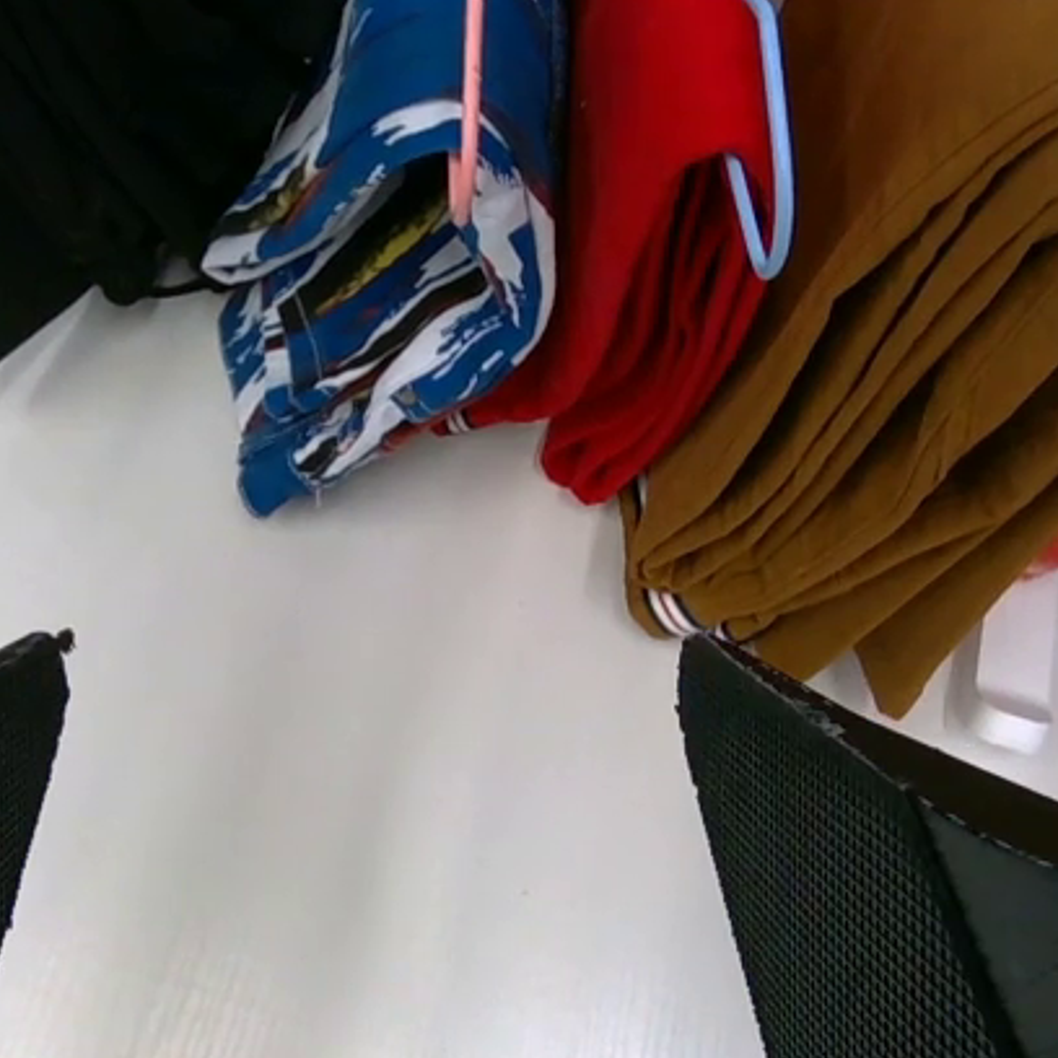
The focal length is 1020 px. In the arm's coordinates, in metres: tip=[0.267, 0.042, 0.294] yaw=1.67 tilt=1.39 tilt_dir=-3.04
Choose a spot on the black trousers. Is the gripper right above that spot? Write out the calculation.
Black trousers: at (86, 53)
Spot straight below the gripper: (390, 923)
Gap right in the image: about -0.108 m
Gap up in the image: about 0.273 m
Image right, in the arm's axes = (cos(yaw), sin(yaw)) = (cos(1.67), sin(1.67)) = (-0.099, 0.995)
Image up, in the arm's axes = (-sin(yaw), cos(yaw)) = (-0.995, -0.099)
Move = gap right * image right + gap up * image up = -0.108 * (-0.099, 0.995) + 0.273 * (-0.995, -0.099) = (-0.261, -0.134) m
Target = tip + move = (0.267, 0.042) + (-0.261, -0.134) = (0.006, -0.092) m
Length of the move = sqrt((-0.261)^2 + (-0.134)^2) = 0.293 m
Lined up (within 0.02 m)? 0.293 >= 0.02, so no
